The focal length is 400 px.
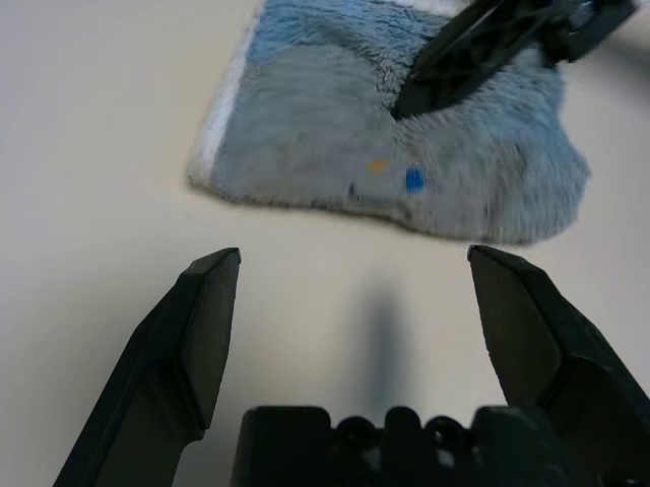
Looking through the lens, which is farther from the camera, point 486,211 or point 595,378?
point 486,211

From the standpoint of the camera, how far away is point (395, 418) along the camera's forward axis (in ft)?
0.197

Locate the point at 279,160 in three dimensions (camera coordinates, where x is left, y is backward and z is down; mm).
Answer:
(21, -186, -39)

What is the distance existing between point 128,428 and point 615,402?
0.081 meters

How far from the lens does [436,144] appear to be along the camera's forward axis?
197 mm

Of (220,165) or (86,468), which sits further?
(220,165)

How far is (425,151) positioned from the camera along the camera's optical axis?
195mm

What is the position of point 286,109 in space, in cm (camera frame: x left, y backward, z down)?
(1.9, -19.7, -6.7)

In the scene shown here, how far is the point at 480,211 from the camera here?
192 millimetres

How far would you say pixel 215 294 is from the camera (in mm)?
100

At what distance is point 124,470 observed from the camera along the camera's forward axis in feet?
0.208

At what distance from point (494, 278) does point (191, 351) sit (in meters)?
0.078

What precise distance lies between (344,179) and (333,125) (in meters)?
0.029

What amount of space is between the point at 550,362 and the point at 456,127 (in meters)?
0.150

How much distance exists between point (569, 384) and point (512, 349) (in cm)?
1.9

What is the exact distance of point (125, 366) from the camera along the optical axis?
0.073 metres

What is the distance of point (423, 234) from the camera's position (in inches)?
7.65

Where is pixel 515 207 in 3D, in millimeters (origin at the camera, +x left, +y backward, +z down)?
(-93, -195, -19)

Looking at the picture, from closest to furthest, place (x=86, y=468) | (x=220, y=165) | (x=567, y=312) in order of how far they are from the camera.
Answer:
1. (x=86, y=468)
2. (x=567, y=312)
3. (x=220, y=165)

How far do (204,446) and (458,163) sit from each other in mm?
162

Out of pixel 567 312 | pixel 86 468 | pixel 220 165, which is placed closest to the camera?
pixel 86 468

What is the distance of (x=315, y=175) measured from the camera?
0.610 ft

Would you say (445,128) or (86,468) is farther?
(445,128)
